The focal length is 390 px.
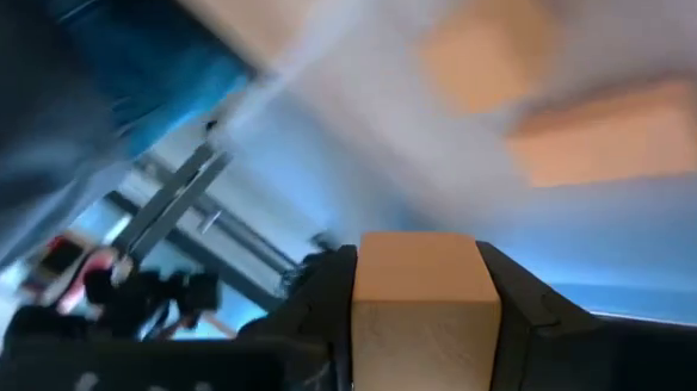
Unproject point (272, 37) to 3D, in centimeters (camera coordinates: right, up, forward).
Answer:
(-4.1, 8.7, 21.3)

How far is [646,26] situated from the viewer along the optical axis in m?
0.108

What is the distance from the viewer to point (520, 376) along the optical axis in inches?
2.50

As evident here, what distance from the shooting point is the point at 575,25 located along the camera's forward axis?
117mm

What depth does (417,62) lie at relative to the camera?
16.5 centimetres

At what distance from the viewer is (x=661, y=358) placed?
36 mm

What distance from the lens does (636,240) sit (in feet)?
0.566

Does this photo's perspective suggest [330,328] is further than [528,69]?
No

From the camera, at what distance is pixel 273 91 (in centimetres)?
25.1

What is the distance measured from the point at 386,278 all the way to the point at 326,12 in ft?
0.467

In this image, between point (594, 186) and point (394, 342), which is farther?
point (594, 186)

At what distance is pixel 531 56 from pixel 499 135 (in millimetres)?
42

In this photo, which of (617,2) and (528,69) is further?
(528,69)

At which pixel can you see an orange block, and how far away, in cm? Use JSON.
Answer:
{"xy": [424, 317], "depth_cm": 7.1}

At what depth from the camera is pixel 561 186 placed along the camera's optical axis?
6.55 inches

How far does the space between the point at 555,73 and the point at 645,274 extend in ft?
0.413

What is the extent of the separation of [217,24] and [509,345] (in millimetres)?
232

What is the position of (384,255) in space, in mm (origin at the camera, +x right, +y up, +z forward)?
(8, -14, 88)
